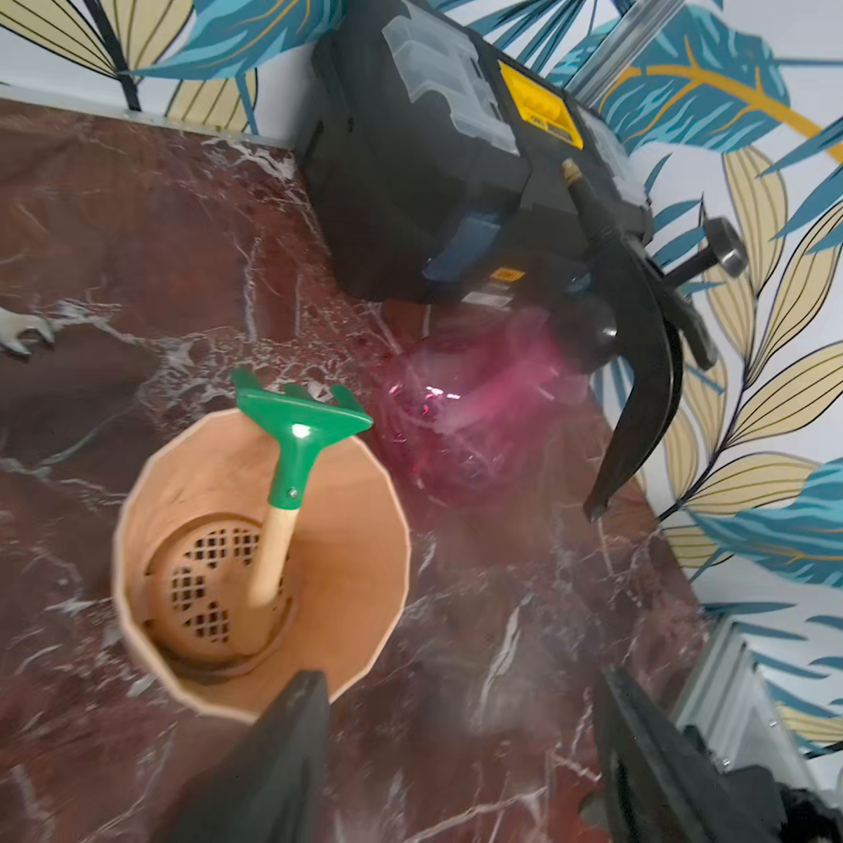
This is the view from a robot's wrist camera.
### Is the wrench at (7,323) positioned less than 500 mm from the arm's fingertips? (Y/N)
Y

